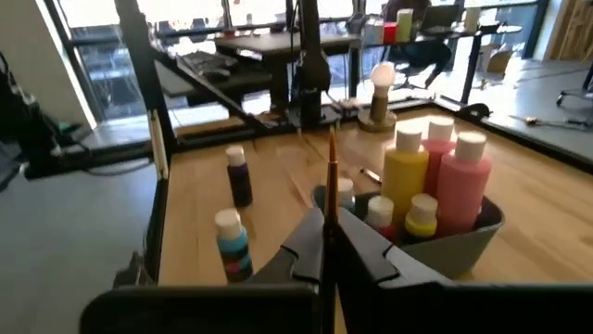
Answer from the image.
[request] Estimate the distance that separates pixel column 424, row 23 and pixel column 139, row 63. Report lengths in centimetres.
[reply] 270.9
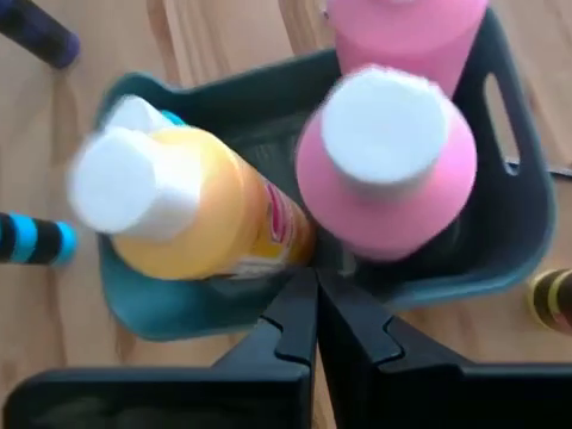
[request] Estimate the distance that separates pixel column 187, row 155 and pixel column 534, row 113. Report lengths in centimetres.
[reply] 21.7
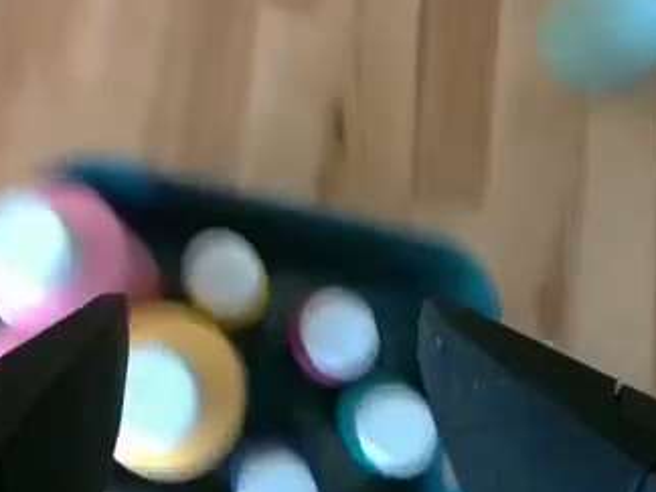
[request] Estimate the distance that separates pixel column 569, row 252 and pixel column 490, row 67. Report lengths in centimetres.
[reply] 10.6
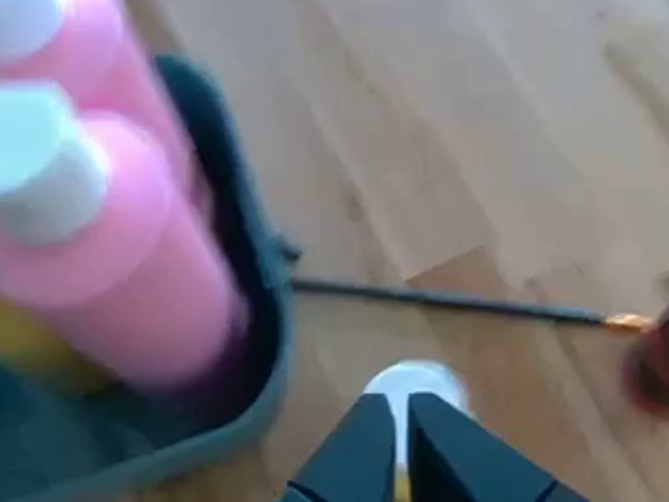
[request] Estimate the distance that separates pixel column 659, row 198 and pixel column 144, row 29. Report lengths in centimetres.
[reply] 26.0
